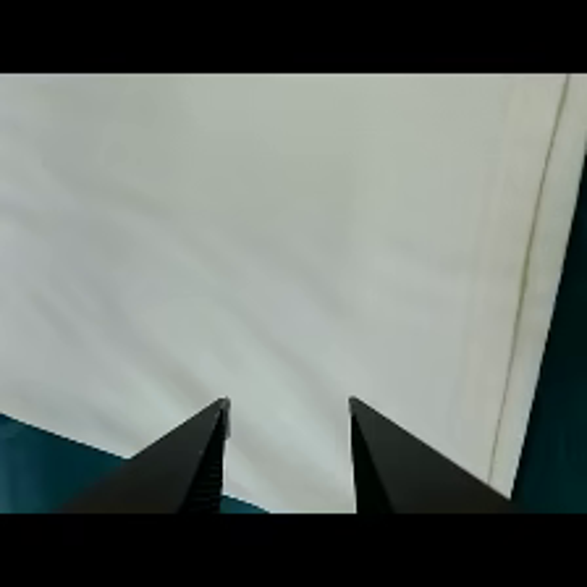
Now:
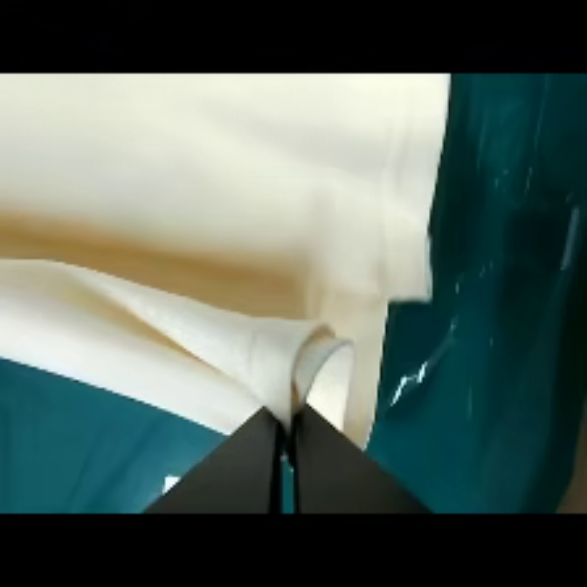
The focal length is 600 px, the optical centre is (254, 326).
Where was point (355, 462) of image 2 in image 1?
on the gripper
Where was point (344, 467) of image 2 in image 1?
on the gripper
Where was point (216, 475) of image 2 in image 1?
on the gripper
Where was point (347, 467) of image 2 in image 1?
on the gripper
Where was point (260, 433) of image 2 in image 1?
on the gripper
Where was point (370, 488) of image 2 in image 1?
on the gripper
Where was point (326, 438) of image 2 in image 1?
on the gripper
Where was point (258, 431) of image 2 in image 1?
on the gripper
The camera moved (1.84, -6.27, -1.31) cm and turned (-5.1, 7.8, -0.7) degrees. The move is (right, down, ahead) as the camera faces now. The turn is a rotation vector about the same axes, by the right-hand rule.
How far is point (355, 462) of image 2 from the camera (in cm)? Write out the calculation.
Same point in image 1: it moves with the camera, so can't triangulate
Depth by eye ≈ 12.3 cm
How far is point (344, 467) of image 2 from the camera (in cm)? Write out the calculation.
Same point in image 1: it moves with the camera, so can't triangulate
Depth by eye ≈ 12.0 cm
